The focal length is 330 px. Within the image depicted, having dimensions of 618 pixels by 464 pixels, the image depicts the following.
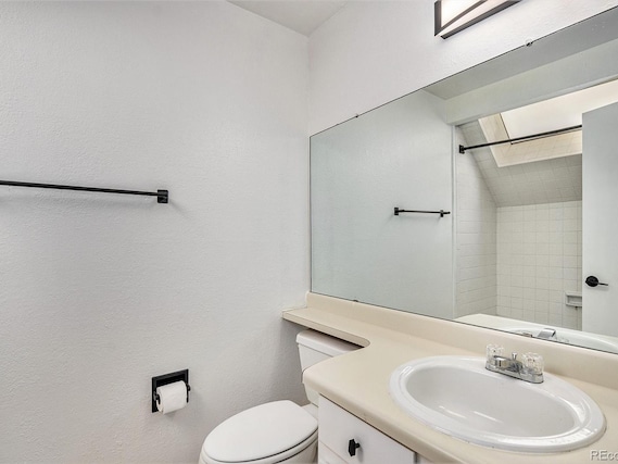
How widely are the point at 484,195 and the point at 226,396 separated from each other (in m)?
1.45

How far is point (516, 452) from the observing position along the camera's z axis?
1.95ft

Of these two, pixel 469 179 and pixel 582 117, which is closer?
pixel 582 117

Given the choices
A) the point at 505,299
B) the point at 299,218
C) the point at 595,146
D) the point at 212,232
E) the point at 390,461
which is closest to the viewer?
the point at 390,461

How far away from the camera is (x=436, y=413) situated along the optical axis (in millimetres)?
712

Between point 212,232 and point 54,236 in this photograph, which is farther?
point 212,232

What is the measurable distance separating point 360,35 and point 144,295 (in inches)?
62.0

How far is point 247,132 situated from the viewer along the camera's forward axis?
1.69m

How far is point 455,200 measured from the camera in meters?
1.26

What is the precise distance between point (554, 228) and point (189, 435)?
1.67m

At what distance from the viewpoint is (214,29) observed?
160cm

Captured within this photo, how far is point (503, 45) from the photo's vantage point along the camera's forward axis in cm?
107

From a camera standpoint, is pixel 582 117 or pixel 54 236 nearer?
pixel 582 117

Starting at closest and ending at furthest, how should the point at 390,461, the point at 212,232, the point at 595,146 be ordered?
the point at 390,461
the point at 595,146
the point at 212,232

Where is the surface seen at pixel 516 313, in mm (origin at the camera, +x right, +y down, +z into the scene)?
(674, 264, 1050)

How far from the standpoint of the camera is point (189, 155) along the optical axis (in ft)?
4.97

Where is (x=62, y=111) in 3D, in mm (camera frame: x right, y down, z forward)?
(-929, -455, 1240)

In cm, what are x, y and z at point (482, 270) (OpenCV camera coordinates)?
(62, 14, 116)

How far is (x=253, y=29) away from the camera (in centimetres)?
172

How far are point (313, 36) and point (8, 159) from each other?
1581 millimetres

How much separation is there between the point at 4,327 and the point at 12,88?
834mm

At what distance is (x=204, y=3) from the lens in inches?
61.6

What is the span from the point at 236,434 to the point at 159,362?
1.52 feet
